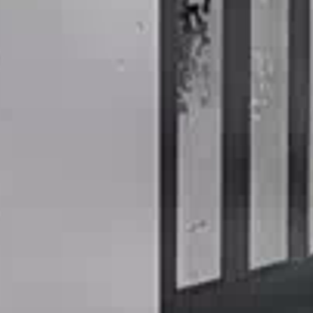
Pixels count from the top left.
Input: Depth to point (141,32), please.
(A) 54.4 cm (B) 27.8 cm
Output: (A) 54.4 cm
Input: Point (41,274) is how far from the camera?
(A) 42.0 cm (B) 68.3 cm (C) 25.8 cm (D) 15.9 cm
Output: (A) 42.0 cm
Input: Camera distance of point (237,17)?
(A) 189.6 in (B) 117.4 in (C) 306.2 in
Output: (B) 117.4 in
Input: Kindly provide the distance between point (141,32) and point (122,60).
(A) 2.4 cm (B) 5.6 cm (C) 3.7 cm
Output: (C) 3.7 cm
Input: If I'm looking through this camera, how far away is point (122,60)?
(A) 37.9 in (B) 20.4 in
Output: (B) 20.4 in
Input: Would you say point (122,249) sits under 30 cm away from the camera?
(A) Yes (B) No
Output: (B) No
